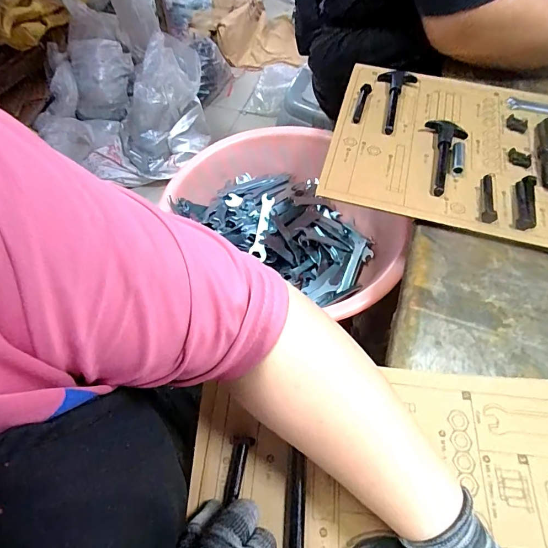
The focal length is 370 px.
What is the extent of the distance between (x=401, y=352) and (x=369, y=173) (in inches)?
9.17

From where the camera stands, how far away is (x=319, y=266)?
63.7cm

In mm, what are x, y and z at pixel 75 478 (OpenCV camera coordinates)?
(-84, 87, 159)

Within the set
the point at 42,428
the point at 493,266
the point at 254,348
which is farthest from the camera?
the point at 493,266

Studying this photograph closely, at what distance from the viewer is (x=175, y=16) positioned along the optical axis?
1.880m

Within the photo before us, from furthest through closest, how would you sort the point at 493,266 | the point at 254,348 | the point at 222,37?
the point at 222,37 > the point at 493,266 > the point at 254,348

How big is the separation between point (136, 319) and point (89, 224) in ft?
0.149

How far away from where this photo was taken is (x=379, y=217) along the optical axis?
642 mm

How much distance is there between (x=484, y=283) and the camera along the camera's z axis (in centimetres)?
40.9

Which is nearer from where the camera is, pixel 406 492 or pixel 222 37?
pixel 406 492

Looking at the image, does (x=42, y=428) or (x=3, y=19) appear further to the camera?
(x=3, y=19)

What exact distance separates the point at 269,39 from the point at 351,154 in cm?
195.2

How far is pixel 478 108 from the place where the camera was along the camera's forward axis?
561 millimetres

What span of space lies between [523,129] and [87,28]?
60.48 inches

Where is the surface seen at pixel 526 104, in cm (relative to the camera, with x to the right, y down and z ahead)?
(38.0, -25.7, 56.7)

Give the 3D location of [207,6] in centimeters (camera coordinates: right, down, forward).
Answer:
(-36.4, -145.1, 200.5)

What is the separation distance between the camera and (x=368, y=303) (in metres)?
0.469

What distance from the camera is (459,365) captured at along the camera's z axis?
0.365 meters

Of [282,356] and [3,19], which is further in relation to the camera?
[3,19]

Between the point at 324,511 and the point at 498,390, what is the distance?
186mm

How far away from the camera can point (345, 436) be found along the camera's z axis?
0.730ft

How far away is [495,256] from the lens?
42.6 centimetres

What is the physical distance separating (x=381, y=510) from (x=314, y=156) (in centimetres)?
56.5
